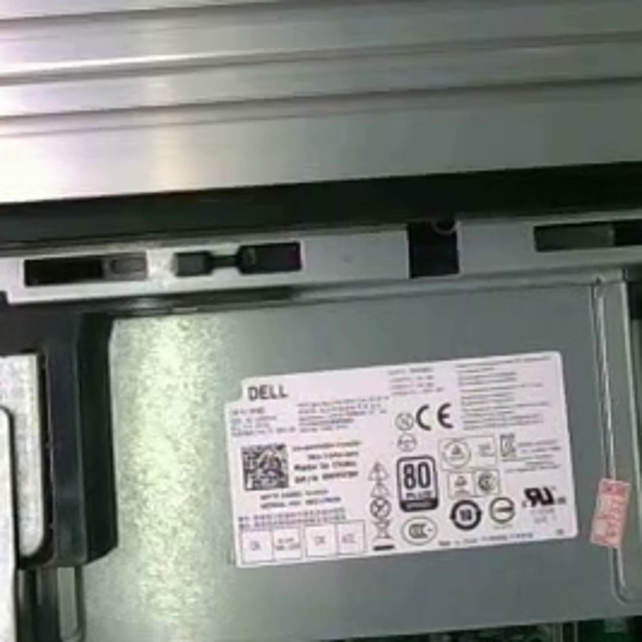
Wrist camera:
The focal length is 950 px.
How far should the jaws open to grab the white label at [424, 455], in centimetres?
4.2 cm
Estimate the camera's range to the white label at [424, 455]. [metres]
0.216 m
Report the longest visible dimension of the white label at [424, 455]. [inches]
3.0 in
